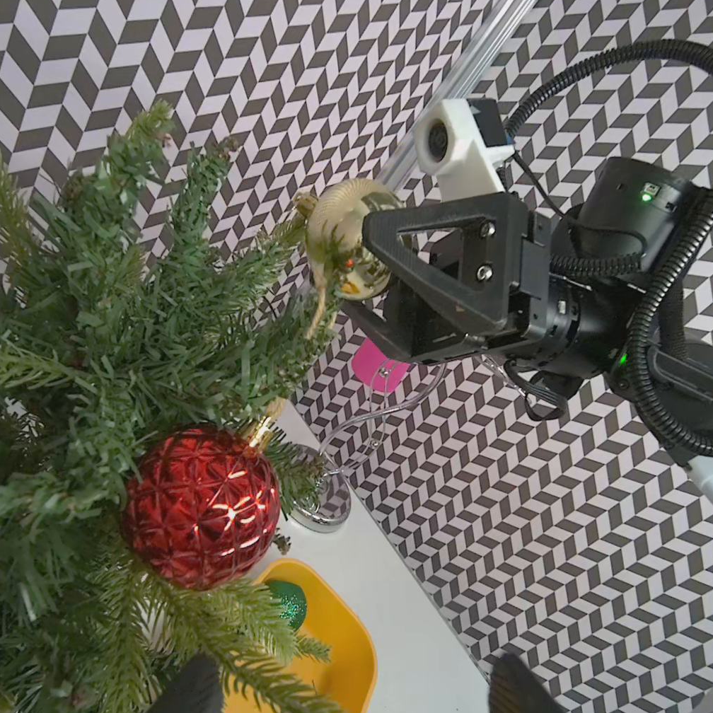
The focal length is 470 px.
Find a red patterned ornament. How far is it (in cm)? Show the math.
Location: (201, 514)
Opposite edges: (147, 454), (259, 558)
Span in the image = √((259 − 147)² + (558 − 454)²) = 153 px
Physical span ≈ 5.0 cm
Distance = focal length × physical span / span in the image = 470 × 5.0 / 153 = 15.4 cm
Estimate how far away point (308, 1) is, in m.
0.473
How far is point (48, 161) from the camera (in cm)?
43.4
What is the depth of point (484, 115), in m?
0.286
